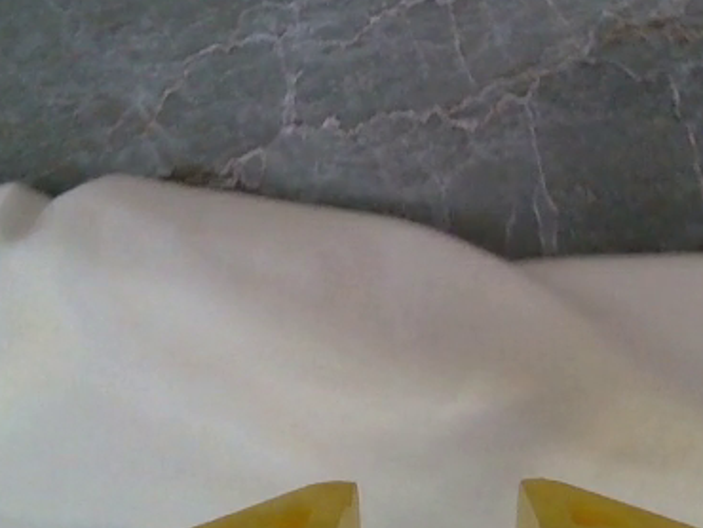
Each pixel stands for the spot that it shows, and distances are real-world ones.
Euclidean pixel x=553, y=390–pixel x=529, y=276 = 19 millimetres
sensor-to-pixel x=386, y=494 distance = 130 millimetres
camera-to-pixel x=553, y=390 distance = 116 millimetres
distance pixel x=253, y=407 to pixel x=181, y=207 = 37 millimetres
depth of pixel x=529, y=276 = 113 millimetres
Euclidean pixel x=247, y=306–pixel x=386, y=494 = 40 millimetres
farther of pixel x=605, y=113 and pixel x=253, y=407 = pixel x=253, y=407
